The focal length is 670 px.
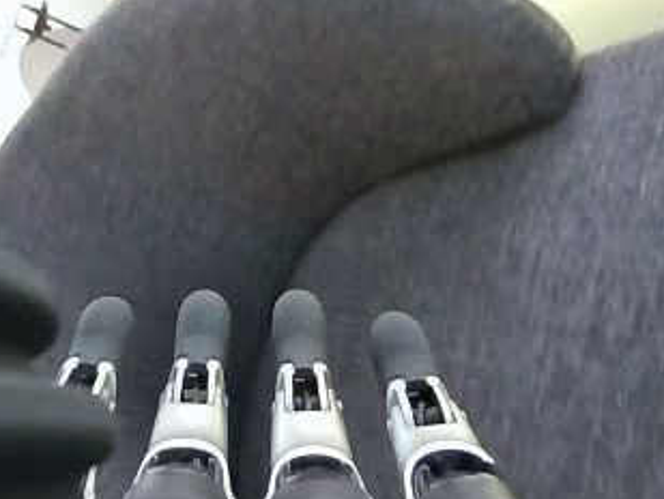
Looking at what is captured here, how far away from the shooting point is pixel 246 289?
813 mm

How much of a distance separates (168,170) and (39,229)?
16.9 cm

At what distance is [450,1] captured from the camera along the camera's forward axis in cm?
51.9

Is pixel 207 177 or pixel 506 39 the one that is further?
pixel 207 177

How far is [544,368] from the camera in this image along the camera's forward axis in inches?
18.94

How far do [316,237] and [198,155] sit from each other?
174 millimetres

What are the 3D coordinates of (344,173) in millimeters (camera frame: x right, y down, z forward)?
(11, -83, 733)

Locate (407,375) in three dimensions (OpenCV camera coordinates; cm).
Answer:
(1.4, 2.4, 13.9)

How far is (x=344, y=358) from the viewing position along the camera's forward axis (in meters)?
0.667

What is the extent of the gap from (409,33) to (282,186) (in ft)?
0.894

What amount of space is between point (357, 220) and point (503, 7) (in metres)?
0.289

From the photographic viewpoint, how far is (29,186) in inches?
29.34

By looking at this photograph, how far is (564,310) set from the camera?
19.09 inches

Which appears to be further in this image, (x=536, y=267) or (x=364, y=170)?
(x=364, y=170)

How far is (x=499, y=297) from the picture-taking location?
0.534 m

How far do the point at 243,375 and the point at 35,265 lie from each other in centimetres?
28.0

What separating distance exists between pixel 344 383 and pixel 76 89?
1.405 feet

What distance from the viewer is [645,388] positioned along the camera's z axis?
1.404 ft

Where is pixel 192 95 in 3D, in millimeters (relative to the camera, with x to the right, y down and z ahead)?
(-147, -160, 675)

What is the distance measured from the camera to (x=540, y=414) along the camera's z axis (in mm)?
471

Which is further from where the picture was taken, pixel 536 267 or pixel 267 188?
pixel 267 188
